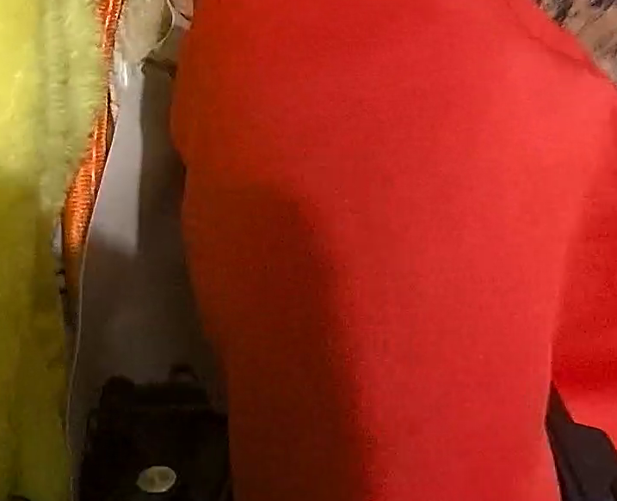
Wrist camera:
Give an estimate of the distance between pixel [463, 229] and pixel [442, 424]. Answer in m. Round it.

0.03 meters

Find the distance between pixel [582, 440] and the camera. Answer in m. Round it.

0.08 meters

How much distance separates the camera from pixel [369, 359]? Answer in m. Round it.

0.07 meters

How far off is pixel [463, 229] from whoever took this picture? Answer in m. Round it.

0.08 meters

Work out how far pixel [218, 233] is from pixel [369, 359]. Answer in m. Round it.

0.03 meters

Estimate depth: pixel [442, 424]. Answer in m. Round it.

0.07 meters

